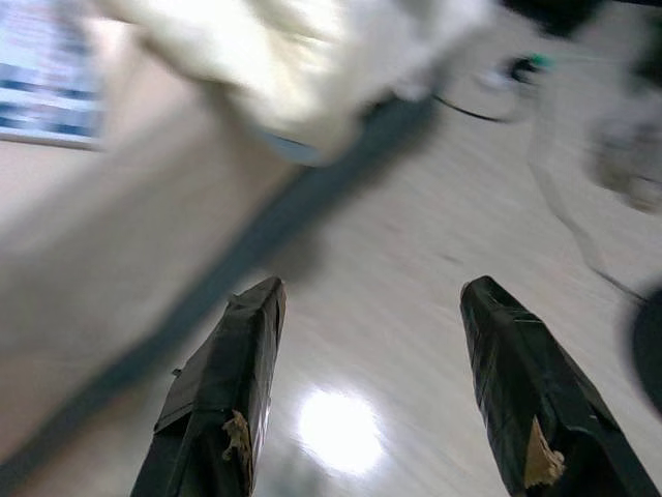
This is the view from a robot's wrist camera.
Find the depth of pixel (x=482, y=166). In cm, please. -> 91 centimetres
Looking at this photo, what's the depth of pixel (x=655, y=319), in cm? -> 77 centimetres
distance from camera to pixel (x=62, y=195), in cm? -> 39 centimetres
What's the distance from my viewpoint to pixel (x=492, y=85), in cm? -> 99 centimetres
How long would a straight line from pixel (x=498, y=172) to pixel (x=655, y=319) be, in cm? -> 40 centimetres
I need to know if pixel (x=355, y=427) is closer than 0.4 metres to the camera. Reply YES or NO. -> NO
